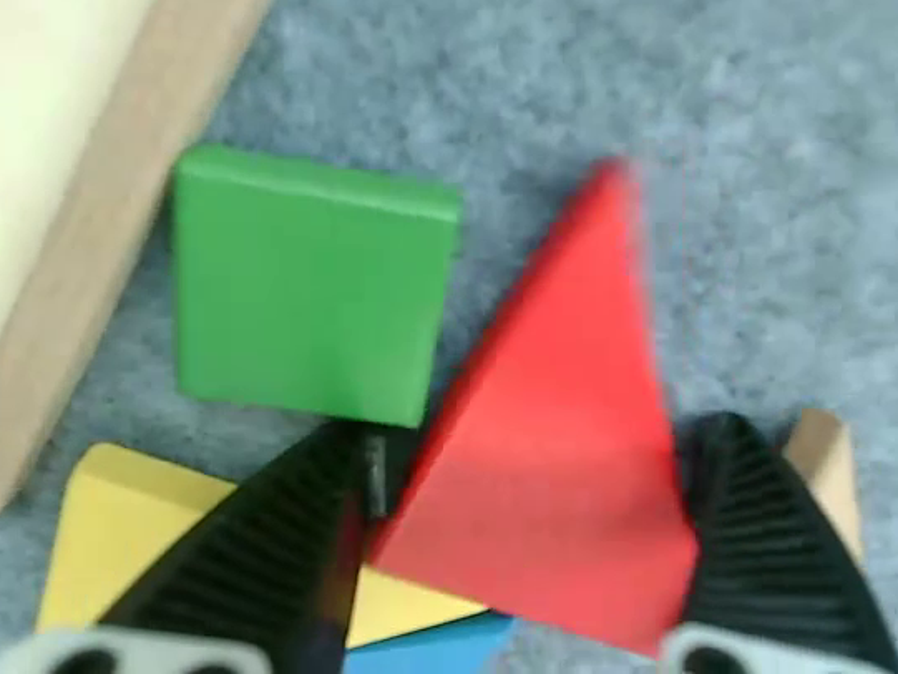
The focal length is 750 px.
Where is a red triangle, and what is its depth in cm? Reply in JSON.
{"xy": [540, 512], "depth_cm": 10.2}
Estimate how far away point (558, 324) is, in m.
0.092
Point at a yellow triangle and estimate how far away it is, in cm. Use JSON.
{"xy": [131, 503], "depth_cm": 10.8}
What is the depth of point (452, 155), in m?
0.091
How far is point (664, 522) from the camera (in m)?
0.103
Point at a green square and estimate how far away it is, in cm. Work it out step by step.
Pixel: (312, 266)
Edges: (176, 266), (441, 312)
Size in the image = sqrt((441 - 176)^2 + (312 - 266)^2) = 269 px
True size ≈ 3.2 cm
Depth = focal length * true size / size in the image = 750 * 3.2 / 269 = 8.9 cm
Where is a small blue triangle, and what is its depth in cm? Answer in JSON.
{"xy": [455, 648], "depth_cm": 11.9}
